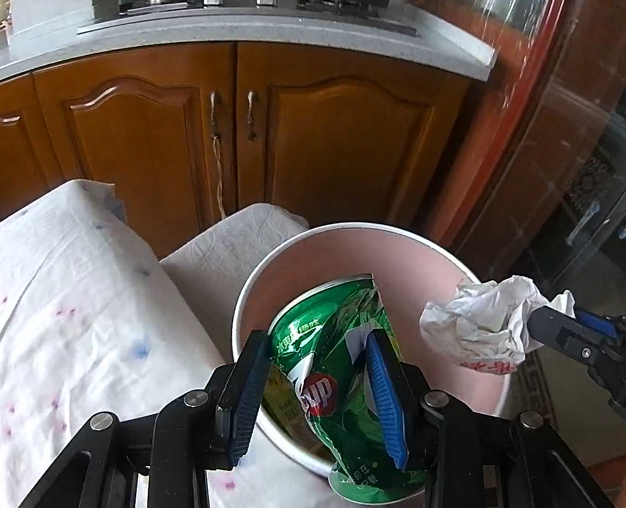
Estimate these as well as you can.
For this image, determine the depth of the wrapper located at x=484, y=321.
Roughly 0.145 m.
In this picture, how far from the camera is the spot at pixel x=346, y=157?
Roughly 0.680 m.
the camera and the crushed green soda can located at x=331, y=374 less than 0.07 m apart?
No.
I'm trying to tell which is farther from the camera, the spot at pixel x=249, y=503 or the pink bin located at x=331, y=252.
The pink bin located at x=331, y=252.
Would you say the spot at pixel x=208, y=366 or the spot at pixel x=347, y=293 is farther from the camera?
The spot at pixel x=208, y=366.
I'm trying to figure out how much farther back the spot at pixel x=486, y=16 is than the spot at pixel x=532, y=41. Any idea?
Roughly 0.150 m.
Find the depth of the white cloth located at x=40, y=331.
Roughly 0.186 m.
